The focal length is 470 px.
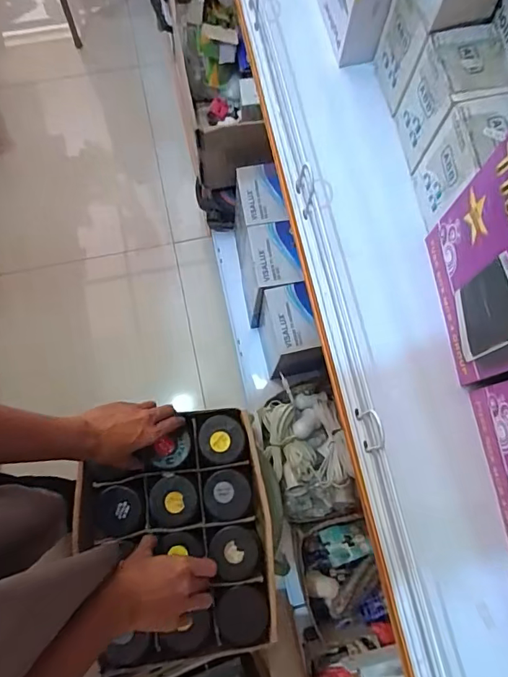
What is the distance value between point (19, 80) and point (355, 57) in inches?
66.07

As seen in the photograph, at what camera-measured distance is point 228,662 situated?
2.563 feet

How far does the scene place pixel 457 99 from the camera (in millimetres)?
403

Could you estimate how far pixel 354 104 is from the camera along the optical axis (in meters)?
0.679

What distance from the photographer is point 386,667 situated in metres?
0.695

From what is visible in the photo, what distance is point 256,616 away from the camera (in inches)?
21.60

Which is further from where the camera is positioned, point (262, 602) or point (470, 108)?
point (262, 602)

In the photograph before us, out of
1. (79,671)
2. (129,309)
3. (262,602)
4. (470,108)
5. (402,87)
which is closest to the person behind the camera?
(79,671)

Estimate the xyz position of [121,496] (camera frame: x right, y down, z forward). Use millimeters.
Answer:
(-166, 199, 581)

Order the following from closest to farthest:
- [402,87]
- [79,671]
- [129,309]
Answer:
[79,671], [402,87], [129,309]

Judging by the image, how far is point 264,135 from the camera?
1.017m

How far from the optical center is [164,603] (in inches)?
18.08

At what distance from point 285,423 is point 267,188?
483 millimetres

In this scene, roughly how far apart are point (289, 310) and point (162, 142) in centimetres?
134.1

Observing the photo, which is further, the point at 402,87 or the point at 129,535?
the point at 129,535

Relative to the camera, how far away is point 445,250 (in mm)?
434

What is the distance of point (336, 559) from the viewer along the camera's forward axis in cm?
93.9

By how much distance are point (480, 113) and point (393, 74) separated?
140 millimetres

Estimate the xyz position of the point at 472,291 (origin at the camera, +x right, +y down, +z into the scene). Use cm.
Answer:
(18.5, -3.9, 39.8)

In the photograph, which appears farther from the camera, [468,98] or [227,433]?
[227,433]

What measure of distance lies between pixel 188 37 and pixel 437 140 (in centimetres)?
87.3

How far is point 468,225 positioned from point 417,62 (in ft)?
0.584

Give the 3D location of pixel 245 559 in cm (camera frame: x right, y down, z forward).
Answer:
(-1.0, 27.0, 56.7)
